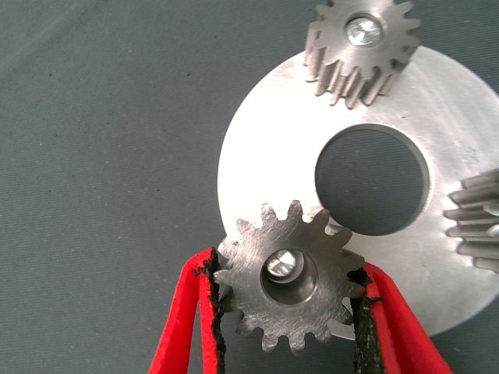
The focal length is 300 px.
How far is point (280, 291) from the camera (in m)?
0.082
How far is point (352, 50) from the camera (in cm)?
11.2
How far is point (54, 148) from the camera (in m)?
0.149
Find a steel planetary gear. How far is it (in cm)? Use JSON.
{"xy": [290, 265], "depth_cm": 8.6}
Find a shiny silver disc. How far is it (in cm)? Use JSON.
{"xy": [440, 108], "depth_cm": 13.5}
